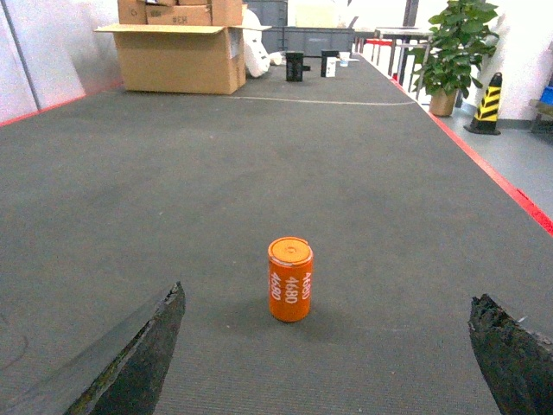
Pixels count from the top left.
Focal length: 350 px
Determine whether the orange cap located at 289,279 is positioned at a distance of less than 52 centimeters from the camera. yes
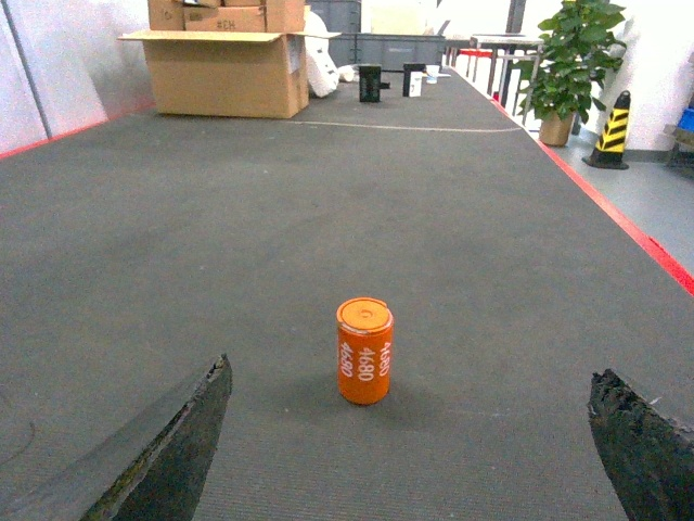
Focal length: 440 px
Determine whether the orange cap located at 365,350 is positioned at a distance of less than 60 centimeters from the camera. yes
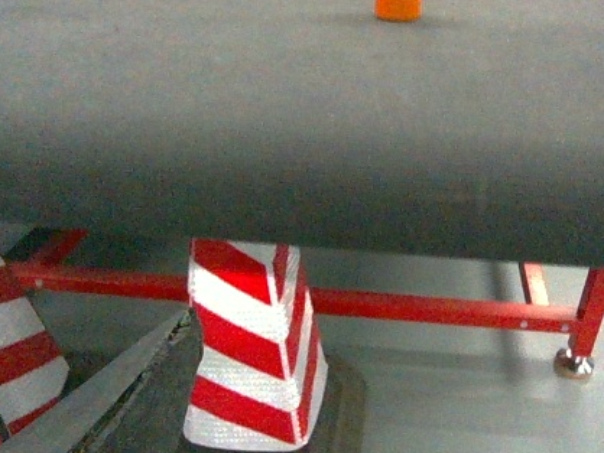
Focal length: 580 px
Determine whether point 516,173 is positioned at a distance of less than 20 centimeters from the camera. no
